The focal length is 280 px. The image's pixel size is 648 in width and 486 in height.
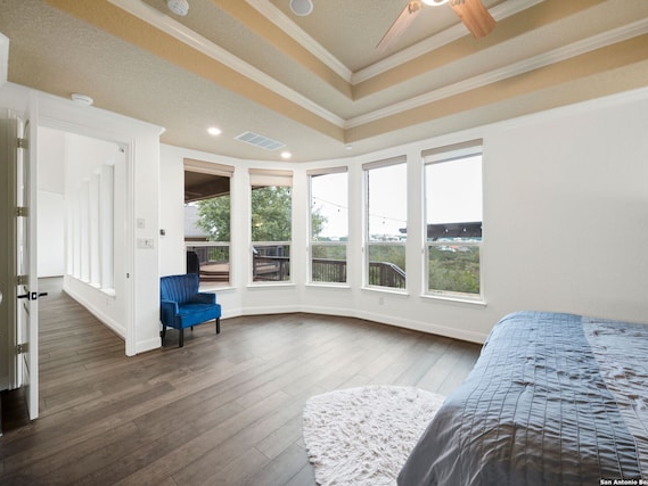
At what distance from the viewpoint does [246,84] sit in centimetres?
267

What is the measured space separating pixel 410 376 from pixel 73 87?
399 cm

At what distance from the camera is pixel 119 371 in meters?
2.82

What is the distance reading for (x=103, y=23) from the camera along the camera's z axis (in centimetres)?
184

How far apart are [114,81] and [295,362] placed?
10.1ft

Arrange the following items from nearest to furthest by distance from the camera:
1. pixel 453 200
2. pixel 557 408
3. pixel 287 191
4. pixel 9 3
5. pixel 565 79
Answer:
pixel 557 408 → pixel 9 3 → pixel 565 79 → pixel 453 200 → pixel 287 191

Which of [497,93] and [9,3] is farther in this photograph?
[497,93]

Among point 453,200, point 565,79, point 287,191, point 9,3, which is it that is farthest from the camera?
point 287,191

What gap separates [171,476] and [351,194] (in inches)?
155

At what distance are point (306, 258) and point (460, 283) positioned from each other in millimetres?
2505

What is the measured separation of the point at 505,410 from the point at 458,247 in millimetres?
2932

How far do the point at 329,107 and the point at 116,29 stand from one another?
7.10 ft

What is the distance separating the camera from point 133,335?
3220 mm

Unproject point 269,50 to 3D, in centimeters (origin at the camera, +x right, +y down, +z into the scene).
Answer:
(-47, -167, 242)

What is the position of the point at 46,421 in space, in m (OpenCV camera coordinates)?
(-1.98, 1.28, 2.06)

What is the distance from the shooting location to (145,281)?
3.34m

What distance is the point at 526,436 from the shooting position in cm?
89

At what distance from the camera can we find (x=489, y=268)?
132 inches

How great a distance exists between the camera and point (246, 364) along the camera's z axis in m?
2.92

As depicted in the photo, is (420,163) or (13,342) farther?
(420,163)

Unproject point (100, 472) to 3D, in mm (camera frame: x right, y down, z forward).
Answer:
(-1240, 1282, 1592)

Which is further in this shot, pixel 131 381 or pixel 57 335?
pixel 57 335

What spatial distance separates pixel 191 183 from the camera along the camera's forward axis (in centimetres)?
439
